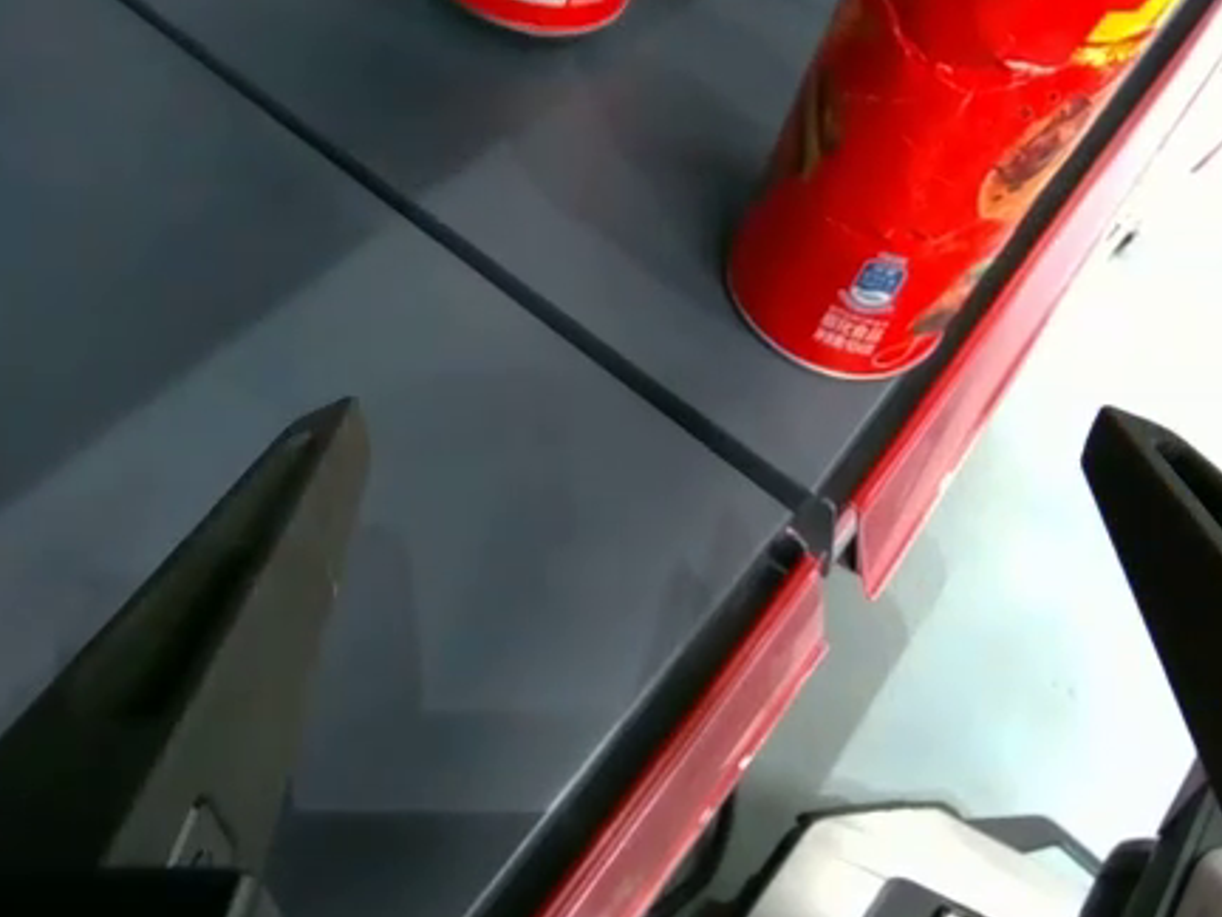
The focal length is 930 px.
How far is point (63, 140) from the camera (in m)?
0.255
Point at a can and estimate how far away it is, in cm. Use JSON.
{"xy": [982, 46], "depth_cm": 18.1}
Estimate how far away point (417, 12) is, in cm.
30.3
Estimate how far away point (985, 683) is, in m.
1.208
